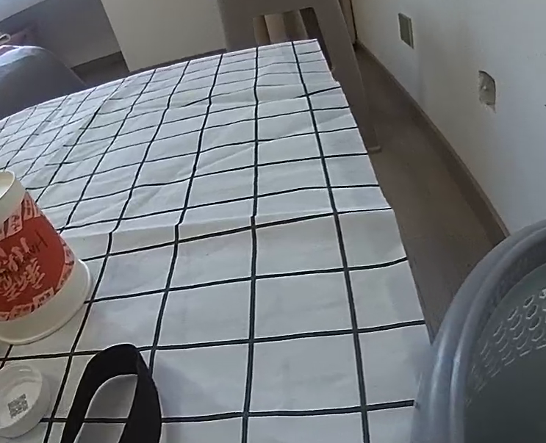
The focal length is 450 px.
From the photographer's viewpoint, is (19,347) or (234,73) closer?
(19,347)

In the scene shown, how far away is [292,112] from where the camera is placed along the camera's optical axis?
1.248 feet

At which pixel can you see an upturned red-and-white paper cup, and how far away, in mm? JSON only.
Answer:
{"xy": [12, 273], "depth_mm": 201}

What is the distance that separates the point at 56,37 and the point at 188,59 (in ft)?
2.939

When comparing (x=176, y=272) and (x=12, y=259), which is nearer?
(x=12, y=259)

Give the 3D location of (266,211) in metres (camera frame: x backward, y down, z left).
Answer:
(-0.273, -0.006, 0.004)

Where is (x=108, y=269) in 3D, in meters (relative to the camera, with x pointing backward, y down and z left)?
(-0.258, 0.027, 0.099)

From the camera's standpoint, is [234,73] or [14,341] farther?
[234,73]

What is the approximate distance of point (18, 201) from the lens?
0.663ft

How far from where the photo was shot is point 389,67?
1473mm

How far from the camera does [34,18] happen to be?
2137 mm

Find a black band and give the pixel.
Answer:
(108, 421)

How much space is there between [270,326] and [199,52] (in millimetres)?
2020

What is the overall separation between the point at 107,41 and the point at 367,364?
2.557 meters

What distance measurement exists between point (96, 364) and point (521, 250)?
7.99 inches

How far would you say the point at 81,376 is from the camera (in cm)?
18.2

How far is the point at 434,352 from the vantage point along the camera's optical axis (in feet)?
0.519

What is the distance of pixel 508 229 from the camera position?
78.7 cm

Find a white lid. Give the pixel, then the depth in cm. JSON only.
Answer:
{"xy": [17, 399], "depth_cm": 18.6}

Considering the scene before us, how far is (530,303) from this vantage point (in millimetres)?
210
